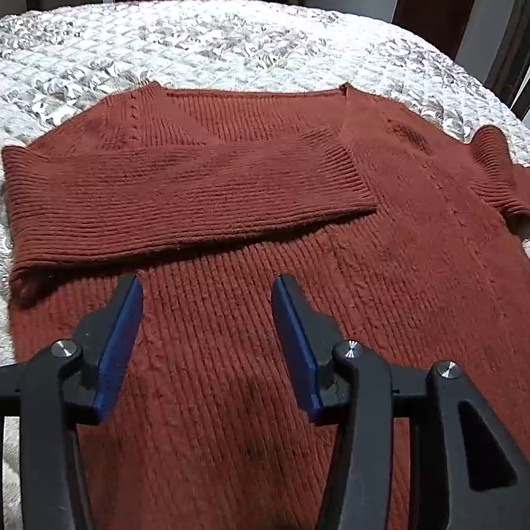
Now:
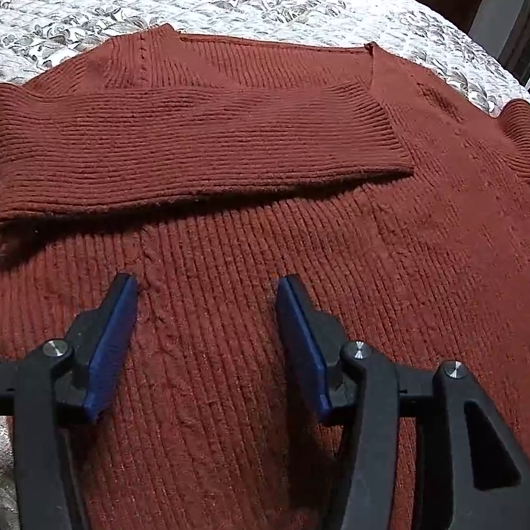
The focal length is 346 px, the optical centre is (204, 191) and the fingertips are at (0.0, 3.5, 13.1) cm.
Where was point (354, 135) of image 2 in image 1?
[319, 181]
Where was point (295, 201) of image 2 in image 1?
[262, 245]
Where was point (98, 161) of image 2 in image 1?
[98, 217]
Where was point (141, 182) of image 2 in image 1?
[133, 235]
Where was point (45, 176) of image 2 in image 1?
[55, 230]
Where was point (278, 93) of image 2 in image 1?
[253, 145]
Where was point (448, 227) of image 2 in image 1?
[406, 257]
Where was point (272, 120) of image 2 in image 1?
[244, 173]
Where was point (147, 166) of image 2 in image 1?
[137, 220]
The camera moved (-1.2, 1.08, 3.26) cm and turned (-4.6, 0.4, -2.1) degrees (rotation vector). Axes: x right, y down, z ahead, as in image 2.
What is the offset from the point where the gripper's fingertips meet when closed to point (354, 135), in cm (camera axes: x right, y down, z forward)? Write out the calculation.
In image 1: (319, 181)
Lens distortion: too large to triangulate
Estimated depth ≈ 18.8 cm
Right of the camera ≈ 8.8 cm
Down from the camera ≈ -3.3 cm
Offset = (right, down, depth) - fingertips = (8.8, -3.3, 18.8) - (0.0, 3.5, 13.1) = (8.8, -6.8, 5.7) cm
Between the fingers? no
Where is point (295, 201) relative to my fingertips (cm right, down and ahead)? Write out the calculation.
In image 1: (262, 245)
Lens distortion: small
Corrected for the turn = (262, 245) rotated by (4.6, -0.4, 2.1) degrees = (257, 219)
Parallax in x = 257 - 295 = -38 px
Pixels from centre = 257 - 204 = 53 px
Depth = (focal length × move right - pixels from centre × move ahead) / parallax = (346 × (-1.2) - 53 × 3.26) / (-38) = (-415.2 - 172.78) / (-38) = -587.98 / (-38) = 15.5 cm
Right of the camera = (x - centre x) × depth / focal length = (295 - 204) × 15.5 / 346 = 4.1 cm
Down from the camera = (y - centre y) × depth / focal length = (201 - 191) × 15.5 / 346 = 0.4 cm
Offset = (right, down, depth) - fingertips = (4.1, 0.4, 15.5) - (0.0, 3.5, 13.1) = (4.1, -3.1, 2.4) cm
Between the fingers? no
